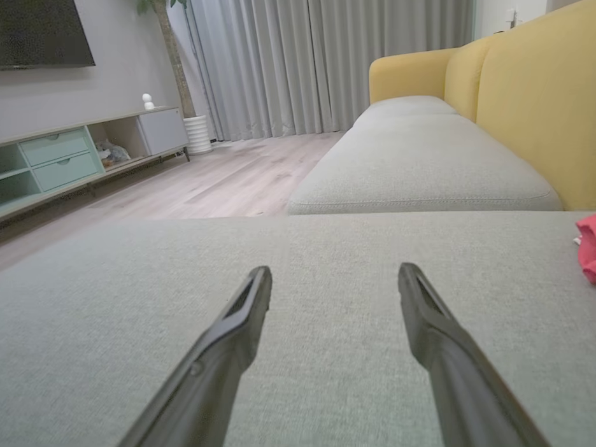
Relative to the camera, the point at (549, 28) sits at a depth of 27.4 in.
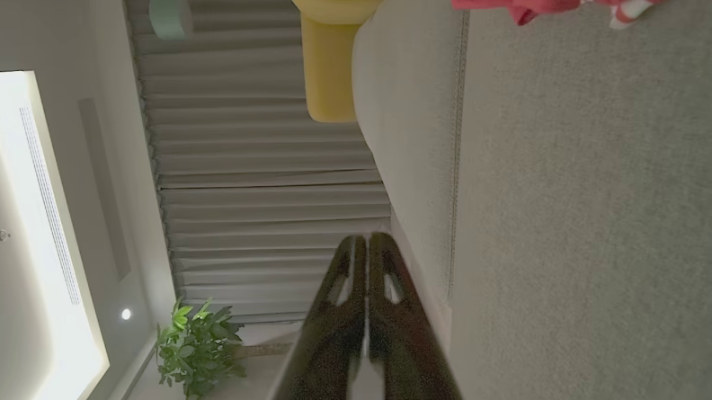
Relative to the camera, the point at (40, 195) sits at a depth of 110.6 in.
